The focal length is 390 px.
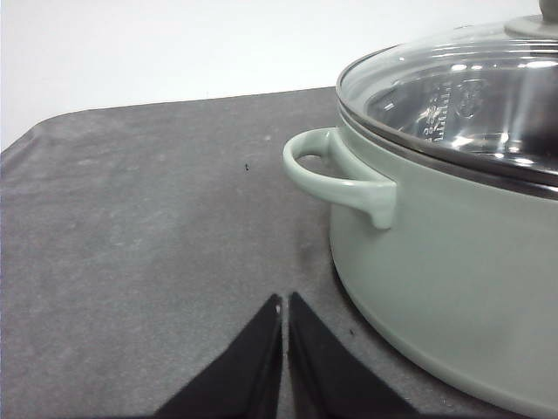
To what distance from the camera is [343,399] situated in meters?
0.072

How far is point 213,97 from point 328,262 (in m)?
0.481

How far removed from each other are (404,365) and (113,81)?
2.124 feet

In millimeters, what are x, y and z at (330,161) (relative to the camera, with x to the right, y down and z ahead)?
(23, -28, 228)

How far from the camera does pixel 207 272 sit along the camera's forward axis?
32.0 centimetres

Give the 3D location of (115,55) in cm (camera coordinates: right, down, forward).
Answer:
(-28.6, -25.1, 65.3)

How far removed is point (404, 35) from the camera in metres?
0.679

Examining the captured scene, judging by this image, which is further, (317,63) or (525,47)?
(317,63)

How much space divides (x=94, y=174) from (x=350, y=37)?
46.0cm

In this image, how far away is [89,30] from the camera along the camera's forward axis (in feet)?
2.069

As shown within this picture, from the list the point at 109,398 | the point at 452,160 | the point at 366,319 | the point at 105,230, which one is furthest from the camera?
the point at 105,230

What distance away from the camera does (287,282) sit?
303mm

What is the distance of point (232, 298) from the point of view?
0.293 meters

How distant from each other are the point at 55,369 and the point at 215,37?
0.554 m

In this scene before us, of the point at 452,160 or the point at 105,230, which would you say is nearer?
the point at 452,160

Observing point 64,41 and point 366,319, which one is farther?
point 64,41

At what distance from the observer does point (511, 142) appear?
0.336 metres

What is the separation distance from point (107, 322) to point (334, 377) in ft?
0.822

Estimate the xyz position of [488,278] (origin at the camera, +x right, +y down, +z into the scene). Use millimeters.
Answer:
(79, 27, 158)

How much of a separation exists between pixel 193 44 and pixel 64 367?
0.545 m

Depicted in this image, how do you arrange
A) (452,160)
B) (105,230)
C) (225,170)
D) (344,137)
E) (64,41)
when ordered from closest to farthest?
(452,160) → (344,137) → (105,230) → (225,170) → (64,41)

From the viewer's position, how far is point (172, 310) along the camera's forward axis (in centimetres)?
28.9

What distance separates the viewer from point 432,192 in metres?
0.159
